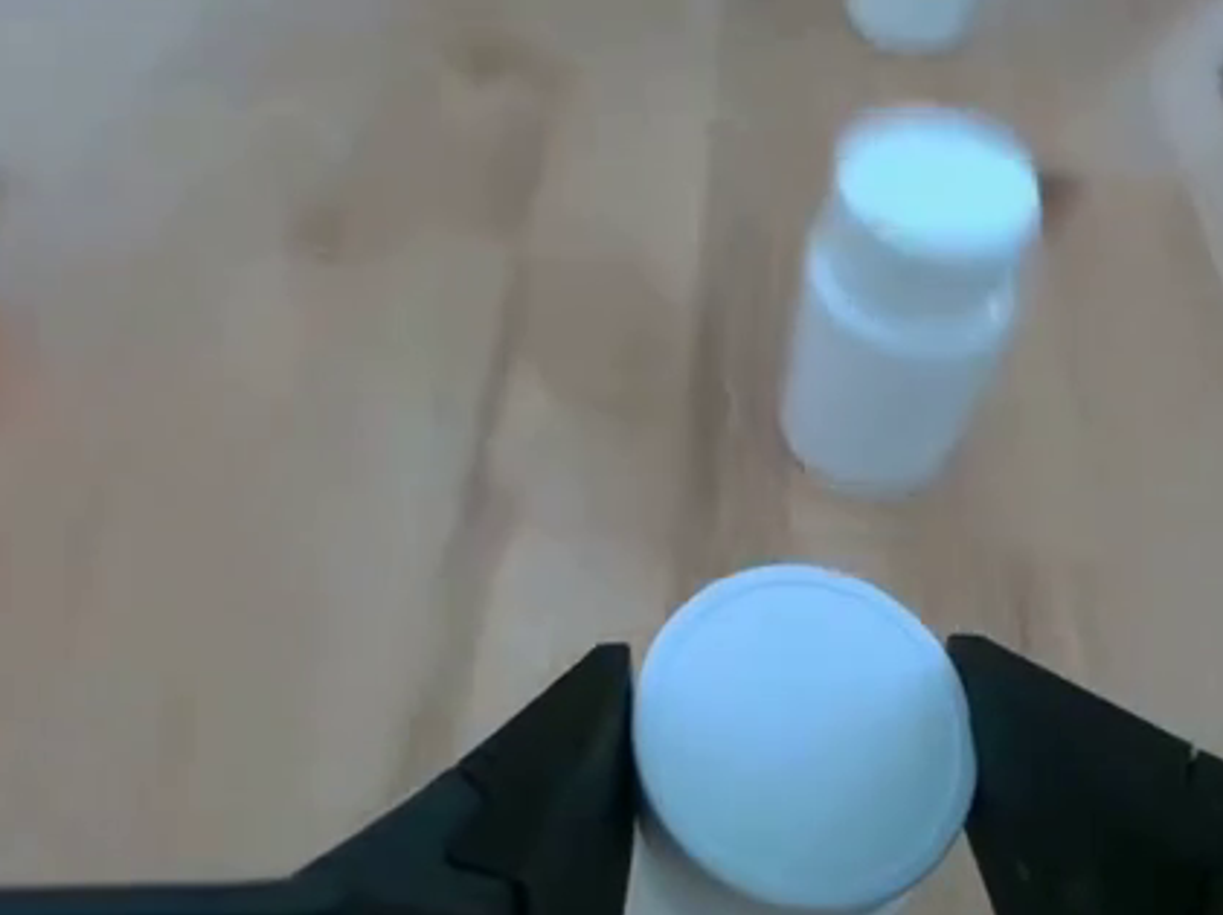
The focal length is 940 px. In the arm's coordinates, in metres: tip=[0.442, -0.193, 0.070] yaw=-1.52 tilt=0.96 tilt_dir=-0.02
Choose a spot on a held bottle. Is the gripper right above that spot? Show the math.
Held bottle: pixel (797, 736)
Where the gripper would land: (783, 669)
Offset right in the picture ≈ 0.000 m
Offset up in the picture ≈ -0.011 m
Picture right, in the arm's axes = (cos(yaw), sin(yaw)) = (cos(-1.52), sin(-1.52)) = (0.051, -0.999)
Picture up, in the arm's axes = (-sin(yaw), cos(yaw)) = (0.999, 0.051)
Move = offset right · picture right + offset up · picture up = 0.000 · (0.051, -0.999) + (-0.011) · (0.999, 0.051) = (-0.011, -0.001) m
New position = tip + move = (0.442, -0.193) + (-0.011, -0.001) = (0.431, -0.194) m
Length of the move = √((-0.011)² + (-0.001)²) = 0.011 m
Lined up (within 0.02 m)? 0.011 < 0.02, so yes
